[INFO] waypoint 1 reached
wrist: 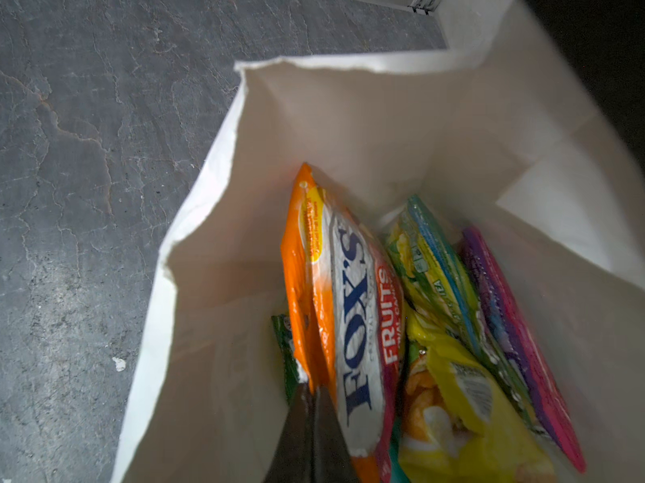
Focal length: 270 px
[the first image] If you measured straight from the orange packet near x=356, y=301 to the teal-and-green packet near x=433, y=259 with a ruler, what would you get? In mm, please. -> 78
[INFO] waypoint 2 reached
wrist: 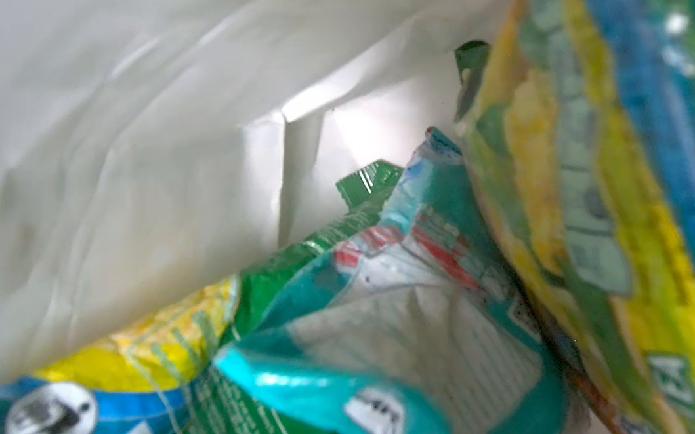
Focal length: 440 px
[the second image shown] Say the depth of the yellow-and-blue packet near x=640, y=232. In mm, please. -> 60
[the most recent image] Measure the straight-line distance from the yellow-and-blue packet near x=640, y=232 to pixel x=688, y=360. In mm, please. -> 20
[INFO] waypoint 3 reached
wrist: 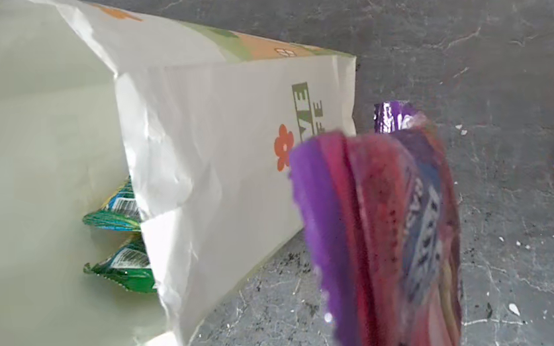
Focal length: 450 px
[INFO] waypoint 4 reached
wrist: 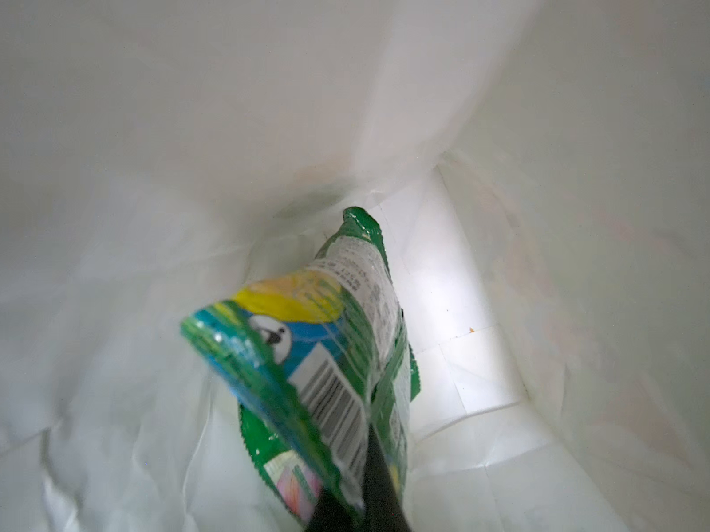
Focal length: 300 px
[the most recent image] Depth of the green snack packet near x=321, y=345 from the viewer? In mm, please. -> 71
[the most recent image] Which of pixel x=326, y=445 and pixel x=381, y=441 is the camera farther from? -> pixel x=381, y=441
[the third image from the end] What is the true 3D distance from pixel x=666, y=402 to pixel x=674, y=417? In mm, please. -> 3
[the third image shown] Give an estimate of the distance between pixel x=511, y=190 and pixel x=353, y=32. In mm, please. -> 236
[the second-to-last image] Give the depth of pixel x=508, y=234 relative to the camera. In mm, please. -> 336
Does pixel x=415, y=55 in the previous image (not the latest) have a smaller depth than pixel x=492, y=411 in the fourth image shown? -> no
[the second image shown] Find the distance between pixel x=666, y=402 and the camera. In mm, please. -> 69
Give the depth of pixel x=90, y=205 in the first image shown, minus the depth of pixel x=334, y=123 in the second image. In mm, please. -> 67
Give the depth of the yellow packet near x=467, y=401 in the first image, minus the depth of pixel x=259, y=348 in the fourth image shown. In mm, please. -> 70
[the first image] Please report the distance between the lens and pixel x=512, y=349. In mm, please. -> 167
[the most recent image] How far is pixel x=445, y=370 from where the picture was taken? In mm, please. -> 249
